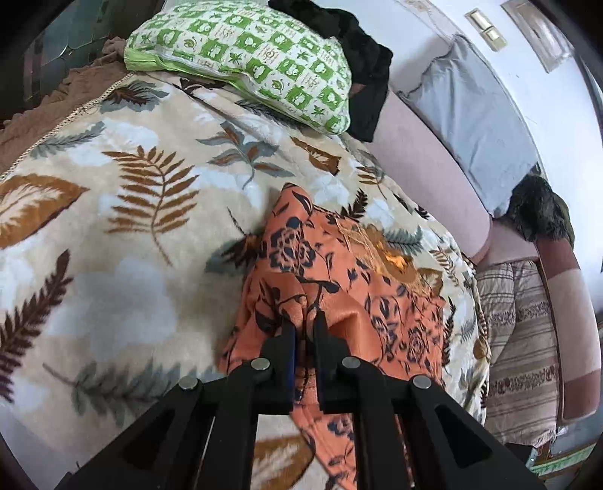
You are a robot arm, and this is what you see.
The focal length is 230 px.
Pixel column 167, row 208 — depth?
(a) 0.47 m (b) 0.23 m (c) 0.11 m (d) 0.96 m
b

Which lies at the greater depth: pixel column 146, row 254 or pixel column 412, row 215?
(a) pixel column 412, row 215 (b) pixel column 146, row 254
a

How far from pixel column 412, row 215 is pixel column 391, row 346?
(a) 0.63 m (b) 0.27 m (c) 0.42 m
c

